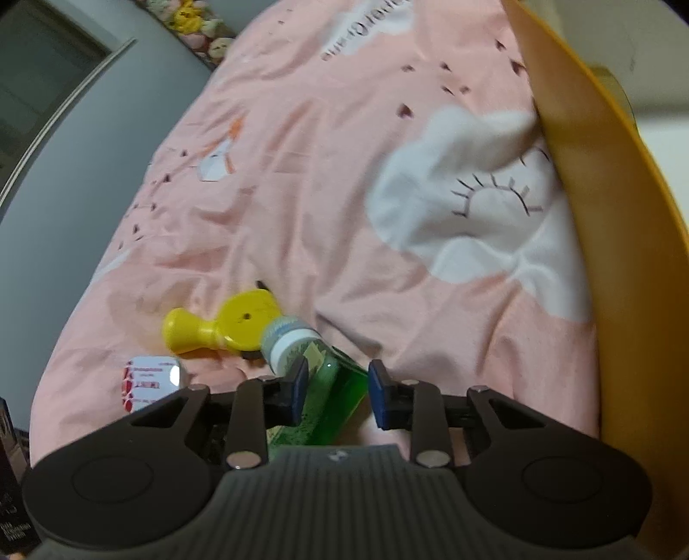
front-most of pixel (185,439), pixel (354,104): pixel (185,439)
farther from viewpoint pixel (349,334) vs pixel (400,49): pixel (400,49)
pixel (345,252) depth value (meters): 0.211
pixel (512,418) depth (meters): 0.072
